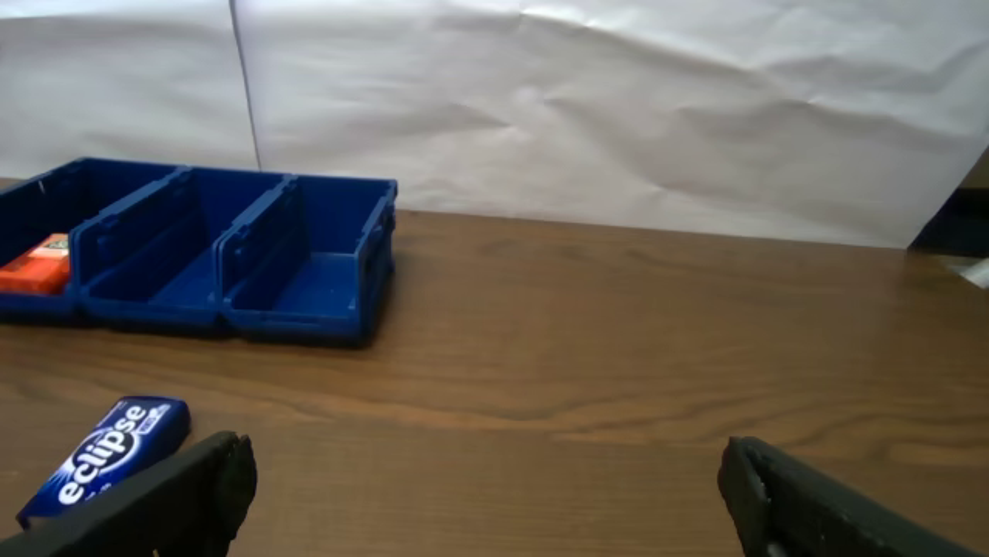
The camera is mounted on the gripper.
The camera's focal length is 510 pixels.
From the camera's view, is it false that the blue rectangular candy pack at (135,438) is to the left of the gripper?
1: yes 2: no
2: no
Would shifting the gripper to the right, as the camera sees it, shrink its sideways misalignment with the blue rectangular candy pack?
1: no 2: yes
1: no
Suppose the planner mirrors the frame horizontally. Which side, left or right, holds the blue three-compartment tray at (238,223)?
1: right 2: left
1: right
